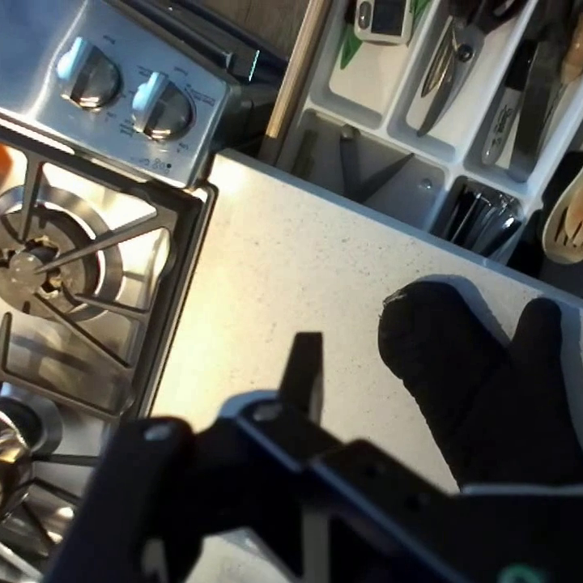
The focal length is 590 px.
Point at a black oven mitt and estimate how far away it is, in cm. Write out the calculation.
Position in the image: (486, 387)
Edges: (415, 399), (560, 370)
Size in the image = √((560 - 415)² + (399 - 370)²) = 148 px
Real size ≈ 14.5 cm
Distance = focal length × real size / size in the image = 590 × 14.5 / 148 = 57.8 cm
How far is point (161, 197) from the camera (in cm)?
55.6
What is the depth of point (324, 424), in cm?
66.1
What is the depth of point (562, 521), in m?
0.09
